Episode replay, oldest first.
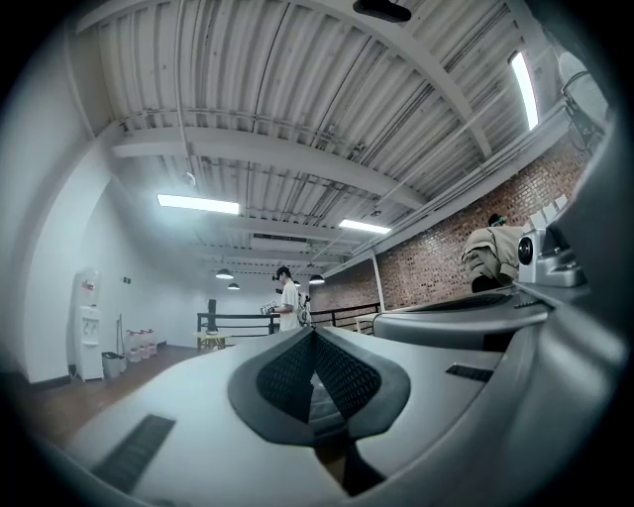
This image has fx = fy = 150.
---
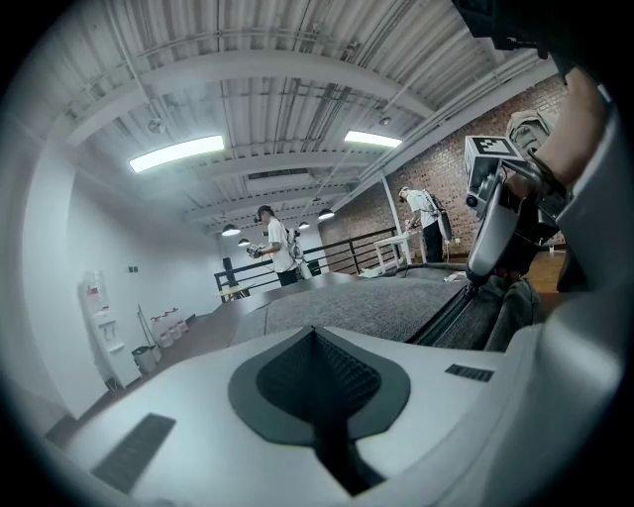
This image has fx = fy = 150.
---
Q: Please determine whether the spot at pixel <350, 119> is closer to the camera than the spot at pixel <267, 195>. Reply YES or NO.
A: YES
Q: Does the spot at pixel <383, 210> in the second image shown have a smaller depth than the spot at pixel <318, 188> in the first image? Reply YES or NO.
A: NO
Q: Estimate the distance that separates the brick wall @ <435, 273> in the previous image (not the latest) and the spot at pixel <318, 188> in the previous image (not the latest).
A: 10.1 ft
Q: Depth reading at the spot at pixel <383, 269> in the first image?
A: 13.4 ft
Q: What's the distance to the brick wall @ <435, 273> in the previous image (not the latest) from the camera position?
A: 9.1 ft
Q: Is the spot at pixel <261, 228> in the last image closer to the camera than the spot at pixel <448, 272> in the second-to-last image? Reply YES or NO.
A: NO
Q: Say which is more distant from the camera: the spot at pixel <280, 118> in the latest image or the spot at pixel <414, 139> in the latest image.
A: the spot at pixel <414, 139> in the latest image
